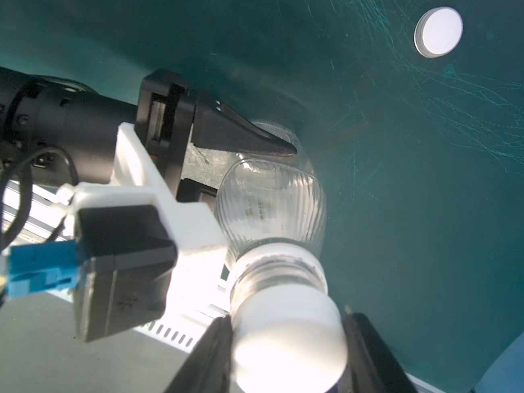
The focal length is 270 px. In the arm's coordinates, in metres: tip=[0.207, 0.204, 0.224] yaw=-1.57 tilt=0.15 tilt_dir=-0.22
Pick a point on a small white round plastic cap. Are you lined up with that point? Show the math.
Small white round plastic cap: pixel (289, 354)
Going straight down, the gripper lands at: (280, 161)
Error right in the picture: about -0.003 m
Error up in the picture: about 0.003 m
Picture right, in the arm's axes = (cos(yaw), sin(yaw)) = (cos(-1.57), sin(-1.57)) = (0.001, -1.000)
Picture up, in the arm's axes = (-sin(yaw), cos(yaw)) = (1.000, 0.001)
Move = error right * picture right + error up * picture up = -0.003 * (0.001, -1.000) + 0.003 * (1.000, 0.001) = (0.003, 0.003) m
New position = tip + move = (0.207, 0.204) + (0.003, 0.003) = (0.210, 0.207) m
Length of the move = sqrt(0.003^2 + 0.003^2) = 0.004 m
Lined up (within 0.02 m)? 0.004 < 0.02, so yes
